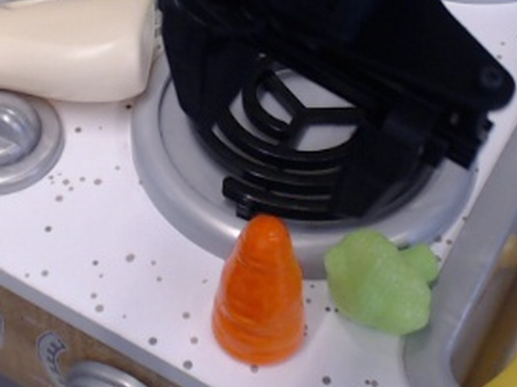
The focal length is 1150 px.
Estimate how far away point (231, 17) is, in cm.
30.1
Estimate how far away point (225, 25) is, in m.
0.305
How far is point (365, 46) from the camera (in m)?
0.271
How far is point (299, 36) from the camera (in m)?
0.273
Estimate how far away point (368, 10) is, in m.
0.269
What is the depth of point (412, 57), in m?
0.269
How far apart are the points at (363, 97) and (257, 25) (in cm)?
3.3
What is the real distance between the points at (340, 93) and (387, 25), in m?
0.028
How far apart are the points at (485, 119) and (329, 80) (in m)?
0.040
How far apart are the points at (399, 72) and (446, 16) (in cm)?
2.1
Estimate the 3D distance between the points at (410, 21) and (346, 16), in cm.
2.2
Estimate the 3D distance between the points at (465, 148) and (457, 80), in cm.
2.2
